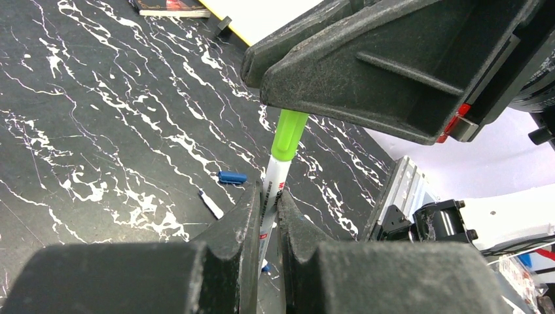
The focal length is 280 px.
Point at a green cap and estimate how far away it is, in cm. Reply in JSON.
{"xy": [292, 122], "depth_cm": 11.3}
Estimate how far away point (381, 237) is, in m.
0.512
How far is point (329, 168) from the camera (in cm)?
53.7
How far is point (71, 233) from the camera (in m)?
0.276
